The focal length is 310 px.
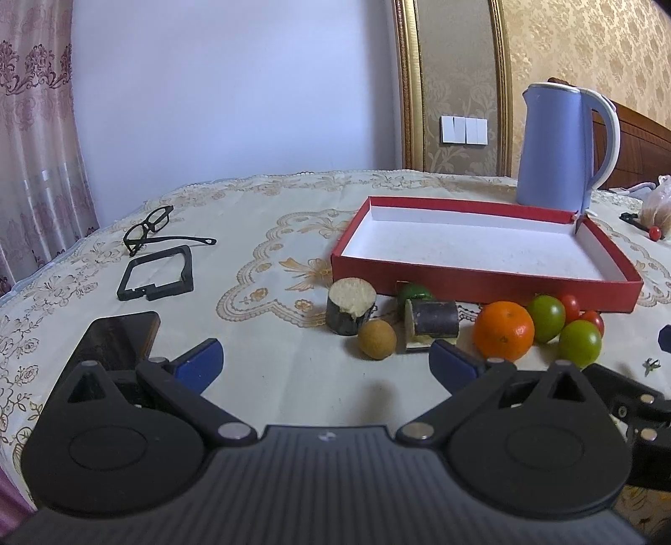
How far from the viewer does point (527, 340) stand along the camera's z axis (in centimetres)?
17.4

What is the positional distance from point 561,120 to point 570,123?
0.02 meters

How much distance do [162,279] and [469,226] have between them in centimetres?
39.2

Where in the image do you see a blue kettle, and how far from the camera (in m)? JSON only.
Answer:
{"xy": [562, 147], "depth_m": 0.377}

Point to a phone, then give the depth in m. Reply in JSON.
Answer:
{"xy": [118, 340], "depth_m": 0.217}

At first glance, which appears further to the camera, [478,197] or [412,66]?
[412,66]

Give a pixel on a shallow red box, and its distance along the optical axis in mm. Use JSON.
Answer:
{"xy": [482, 280], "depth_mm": 232}

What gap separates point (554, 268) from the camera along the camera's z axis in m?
0.28

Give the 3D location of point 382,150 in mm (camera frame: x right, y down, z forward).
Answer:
(190, -397, 1013)

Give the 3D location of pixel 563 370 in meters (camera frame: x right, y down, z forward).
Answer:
(0.072, 0.032, 0.071)

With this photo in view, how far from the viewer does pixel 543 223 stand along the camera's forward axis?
356 millimetres

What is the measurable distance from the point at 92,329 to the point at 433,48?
1.08 m

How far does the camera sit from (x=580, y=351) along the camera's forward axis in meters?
0.15

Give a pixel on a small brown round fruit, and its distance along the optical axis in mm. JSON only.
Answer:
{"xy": [376, 338], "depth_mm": 196}

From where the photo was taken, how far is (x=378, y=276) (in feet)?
0.86

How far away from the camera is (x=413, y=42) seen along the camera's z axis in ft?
2.46

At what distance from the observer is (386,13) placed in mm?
784

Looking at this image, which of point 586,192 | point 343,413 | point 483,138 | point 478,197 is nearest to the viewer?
point 343,413

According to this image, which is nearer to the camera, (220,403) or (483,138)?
(220,403)

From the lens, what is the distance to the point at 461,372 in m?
0.10

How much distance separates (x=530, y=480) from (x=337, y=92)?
3.515ft
